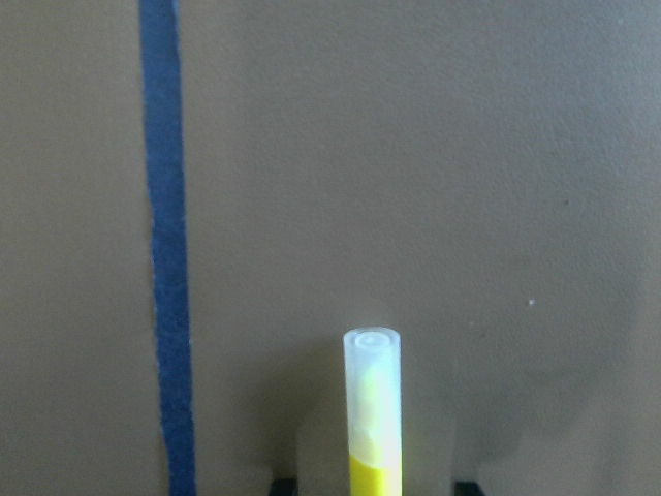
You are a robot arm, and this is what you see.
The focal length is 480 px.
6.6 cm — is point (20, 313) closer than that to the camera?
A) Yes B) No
B) No
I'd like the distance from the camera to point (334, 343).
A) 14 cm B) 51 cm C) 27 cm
A) 14 cm
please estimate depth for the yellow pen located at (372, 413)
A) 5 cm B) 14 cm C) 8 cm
B) 14 cm
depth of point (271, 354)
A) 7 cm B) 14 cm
B) 14 cm
